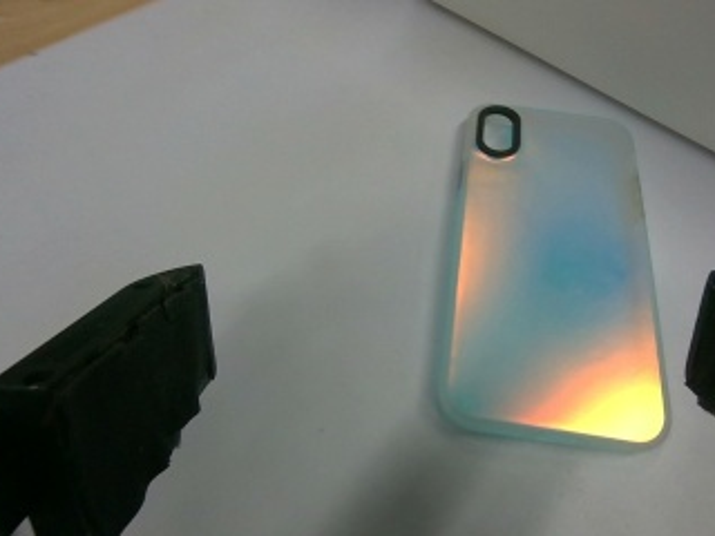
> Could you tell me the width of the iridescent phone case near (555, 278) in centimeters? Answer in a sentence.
It's about 8.2 centimetres across.
